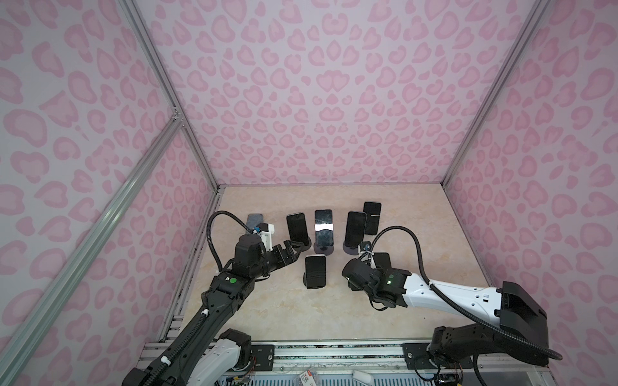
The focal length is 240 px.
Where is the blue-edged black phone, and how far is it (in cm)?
(355, 232), 91.6 cm
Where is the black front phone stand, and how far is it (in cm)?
(308, 287), 86.0 cm
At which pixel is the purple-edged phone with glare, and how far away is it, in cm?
(324, 225), 94.2 cm
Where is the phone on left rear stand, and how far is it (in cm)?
(297, 224), 91.3 cm
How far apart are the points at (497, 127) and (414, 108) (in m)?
0.318
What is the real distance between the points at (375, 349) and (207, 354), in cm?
49.9
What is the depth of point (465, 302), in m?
0.468
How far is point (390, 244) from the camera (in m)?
1.018
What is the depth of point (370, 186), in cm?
123.6
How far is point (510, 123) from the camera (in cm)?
86.1
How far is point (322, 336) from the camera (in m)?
0.794
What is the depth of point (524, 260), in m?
0.826
